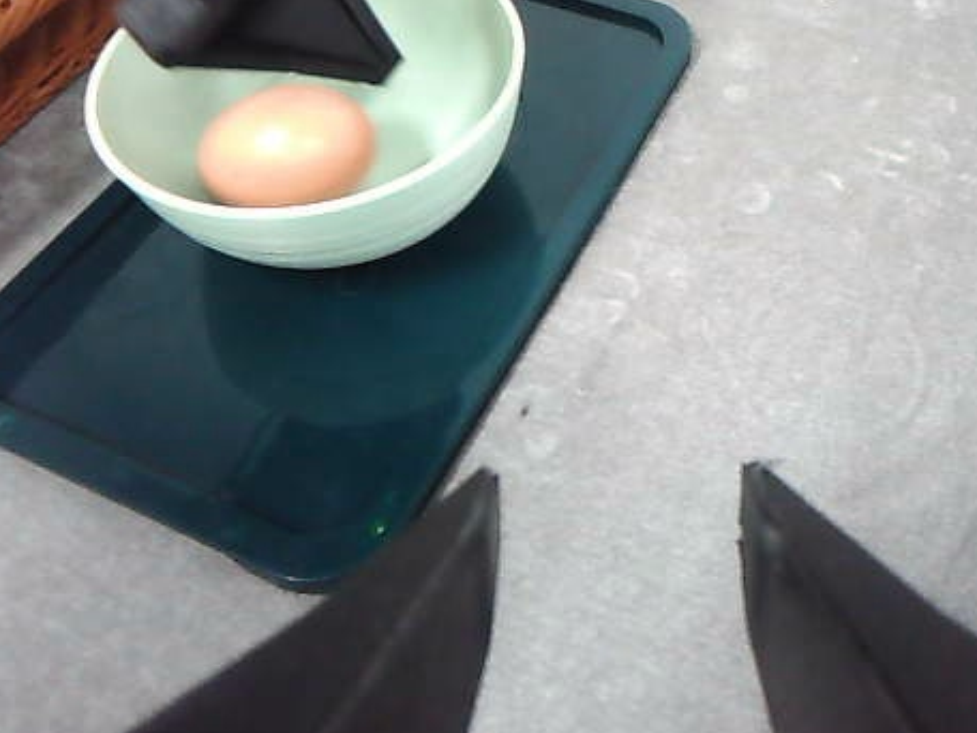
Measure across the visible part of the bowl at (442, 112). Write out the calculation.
Real span ~ 12.0 cm
Edges: (136, 194), (520, 28)
Span in the image = sqrt((520 - 136)**2 + (194 - 28)**2) = 418 px
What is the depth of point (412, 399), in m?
0.295
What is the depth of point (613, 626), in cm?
25.8
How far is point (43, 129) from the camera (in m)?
0.372
